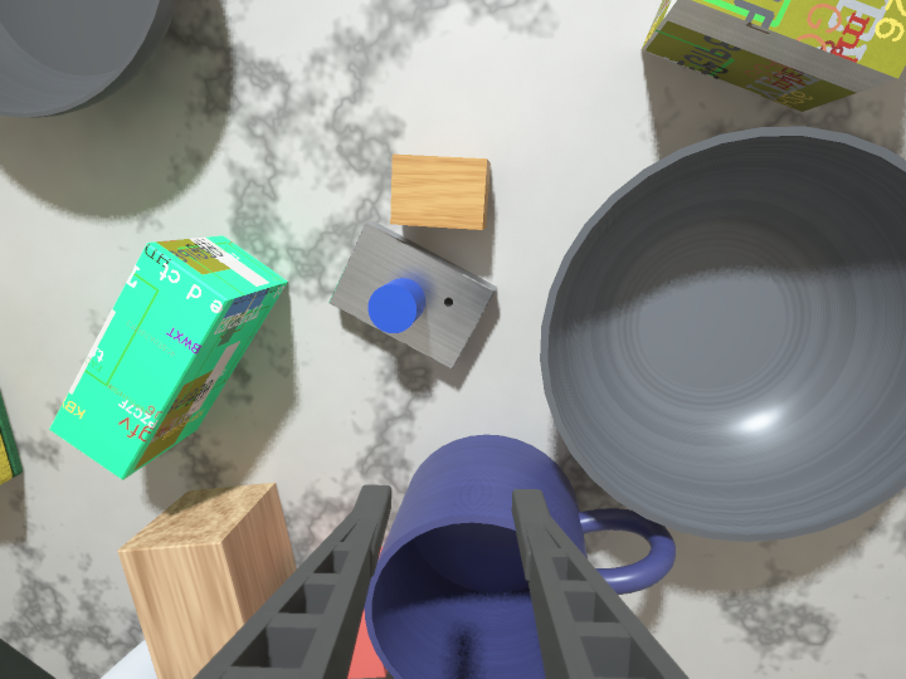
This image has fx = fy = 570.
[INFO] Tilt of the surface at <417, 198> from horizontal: 0 deg
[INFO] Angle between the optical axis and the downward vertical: 15 deg
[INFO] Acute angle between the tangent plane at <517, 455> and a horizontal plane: 90 deg
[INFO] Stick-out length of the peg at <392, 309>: 2.2 cm
